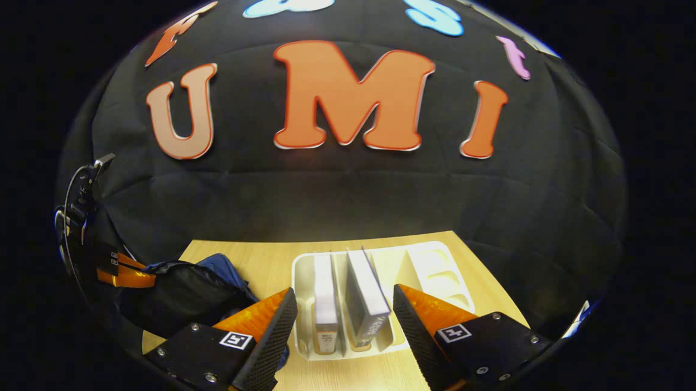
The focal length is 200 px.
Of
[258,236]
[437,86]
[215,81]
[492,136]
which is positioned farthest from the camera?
[258,236]

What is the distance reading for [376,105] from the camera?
398mm

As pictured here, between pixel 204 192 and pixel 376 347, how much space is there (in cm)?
68.5

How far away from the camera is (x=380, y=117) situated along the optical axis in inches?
16.48

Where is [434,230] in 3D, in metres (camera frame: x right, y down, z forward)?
(0.358, 0.158, 0.729)

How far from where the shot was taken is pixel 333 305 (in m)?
0.221

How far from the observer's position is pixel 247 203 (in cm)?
53.8

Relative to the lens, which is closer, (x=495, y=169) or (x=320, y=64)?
(x=320, y=64)

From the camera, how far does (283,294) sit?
0.125m

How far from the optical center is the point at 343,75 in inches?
13.50

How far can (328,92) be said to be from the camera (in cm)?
36.4

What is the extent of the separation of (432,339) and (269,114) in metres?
0.483

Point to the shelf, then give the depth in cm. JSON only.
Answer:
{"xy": [432, 269], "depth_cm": 37.3}

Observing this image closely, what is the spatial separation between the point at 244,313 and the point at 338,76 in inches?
17.97

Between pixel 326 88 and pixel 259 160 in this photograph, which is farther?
pixel 259 160

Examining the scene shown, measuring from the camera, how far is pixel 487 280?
48.4cm

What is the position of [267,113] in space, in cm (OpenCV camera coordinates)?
(-17.7, -21.6, 37.8)

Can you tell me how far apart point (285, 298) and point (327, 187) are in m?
0.430
